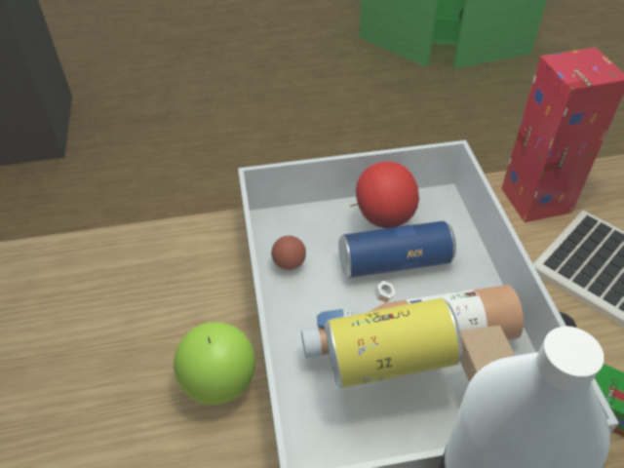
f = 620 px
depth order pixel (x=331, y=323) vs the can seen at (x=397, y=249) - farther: the can seen at (x=397, y=249)
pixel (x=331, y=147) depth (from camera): 78.3 inches
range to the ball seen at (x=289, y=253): 28.7 inches
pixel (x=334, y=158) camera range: 31.1 inches
